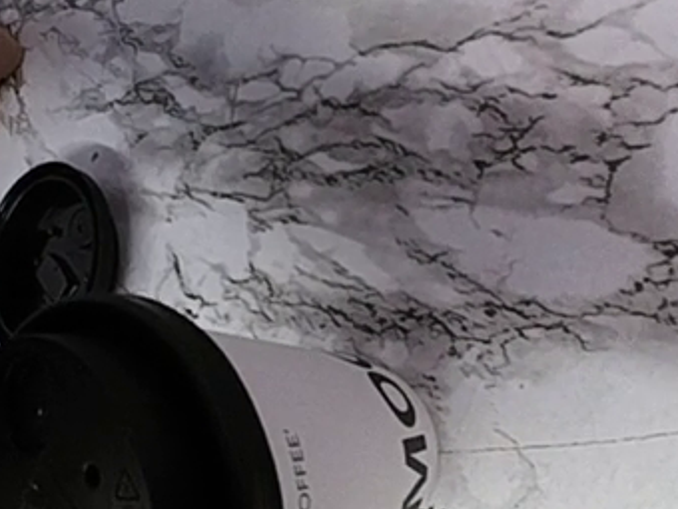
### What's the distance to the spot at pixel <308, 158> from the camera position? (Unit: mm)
242

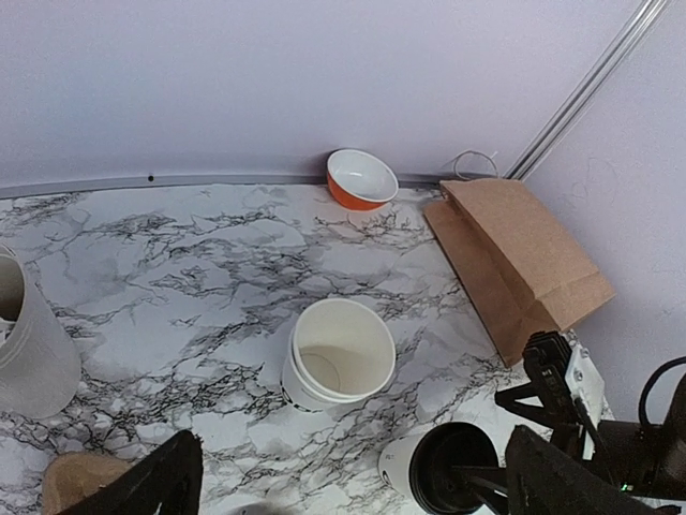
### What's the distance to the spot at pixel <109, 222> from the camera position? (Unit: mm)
400

